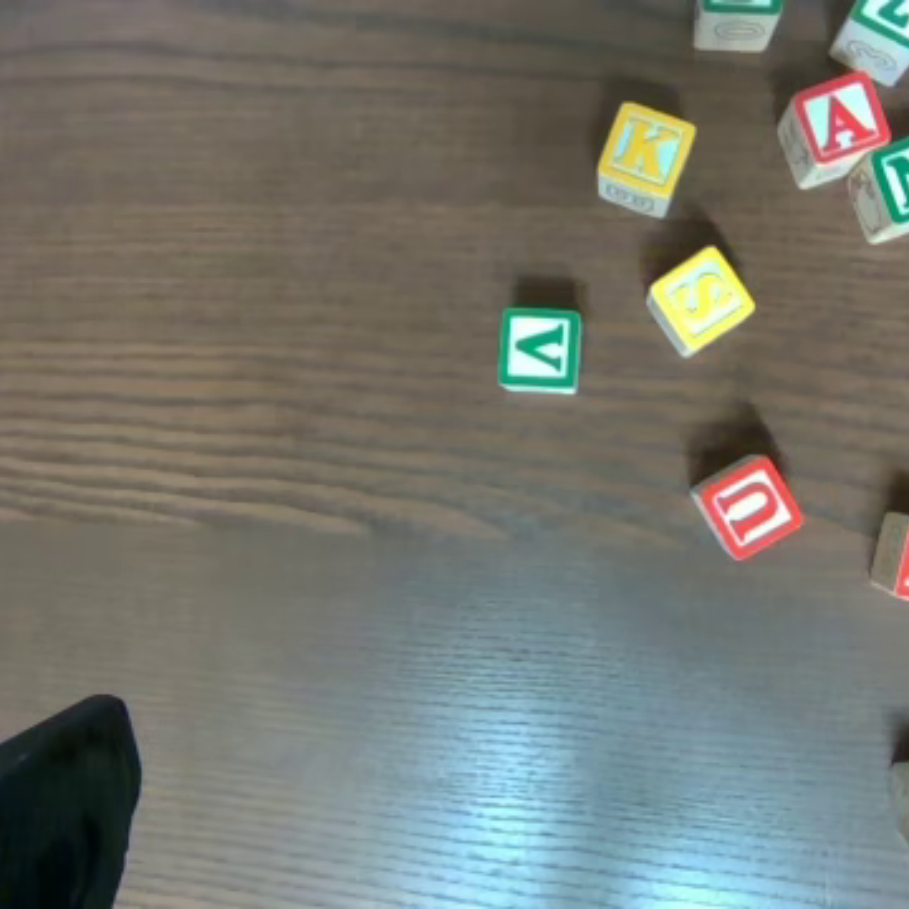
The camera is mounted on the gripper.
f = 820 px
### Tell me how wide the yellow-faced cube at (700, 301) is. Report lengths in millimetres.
33

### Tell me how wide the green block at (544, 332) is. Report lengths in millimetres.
30

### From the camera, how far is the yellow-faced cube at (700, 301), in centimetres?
31.2

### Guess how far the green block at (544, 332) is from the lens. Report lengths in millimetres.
317

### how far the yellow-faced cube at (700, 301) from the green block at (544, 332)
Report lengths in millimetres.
61

